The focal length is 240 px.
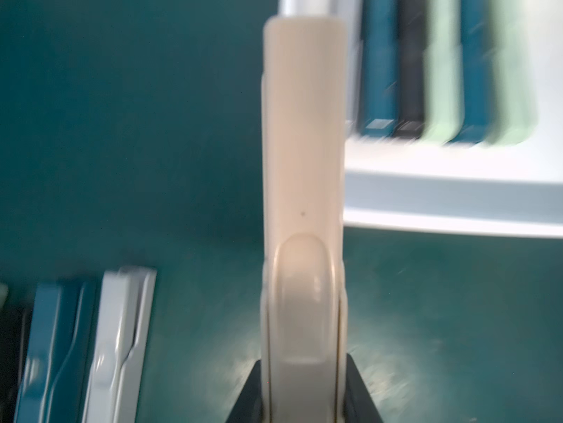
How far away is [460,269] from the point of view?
217 mm

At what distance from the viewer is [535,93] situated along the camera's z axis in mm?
225

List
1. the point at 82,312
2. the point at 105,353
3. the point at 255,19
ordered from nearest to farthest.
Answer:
1. the point at 105,353
2. the point at 82,312
3. the point at 255,19

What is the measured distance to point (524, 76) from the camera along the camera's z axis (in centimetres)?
19.7

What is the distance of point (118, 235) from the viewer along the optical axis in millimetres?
228

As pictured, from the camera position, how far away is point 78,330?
0.696ft

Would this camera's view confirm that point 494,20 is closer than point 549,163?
Yes

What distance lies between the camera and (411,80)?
0.192 meters

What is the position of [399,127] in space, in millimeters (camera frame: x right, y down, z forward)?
(99, -65, 191)

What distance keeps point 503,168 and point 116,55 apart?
389 millimetres

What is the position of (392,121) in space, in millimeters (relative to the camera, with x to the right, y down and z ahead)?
(92, -69, 191)

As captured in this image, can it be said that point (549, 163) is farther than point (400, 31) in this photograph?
Yes

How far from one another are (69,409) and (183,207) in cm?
18.4

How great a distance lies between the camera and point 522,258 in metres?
0.216

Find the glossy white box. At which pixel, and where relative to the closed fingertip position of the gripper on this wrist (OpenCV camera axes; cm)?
(476, 206), offset (18.2, -5.8, 12.2)

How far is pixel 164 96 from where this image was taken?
0.237 metres

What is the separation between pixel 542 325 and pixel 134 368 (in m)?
0.385

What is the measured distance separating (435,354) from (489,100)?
221 mm
